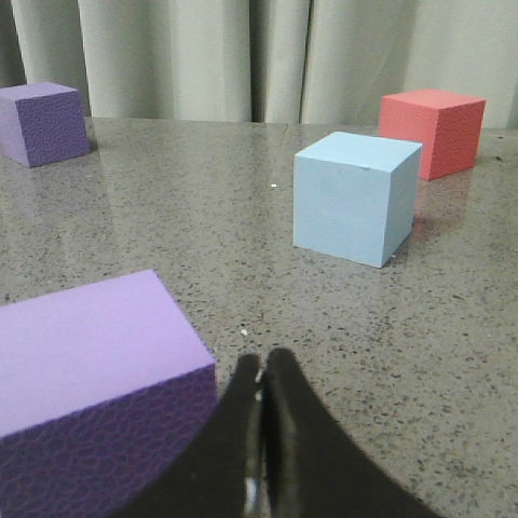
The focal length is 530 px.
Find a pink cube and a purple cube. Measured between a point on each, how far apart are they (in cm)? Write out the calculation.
Pink cube: at (438, 119), depth ~ 42.3 cm
Purple cube: at (93, 375), depth ~ 14.5 cm
Gap across the image ~ 22.9 cm
Depth gap = 42.3 - 14.5 = 27.8 cm
Straight-line distance = sqrt(gap across the image**2 + depth gap**2) = sqrt(22.9**2 + 27.8**2) = 36.0 cm
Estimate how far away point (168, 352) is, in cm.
15.3
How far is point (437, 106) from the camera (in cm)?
42.9
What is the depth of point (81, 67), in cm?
66.0
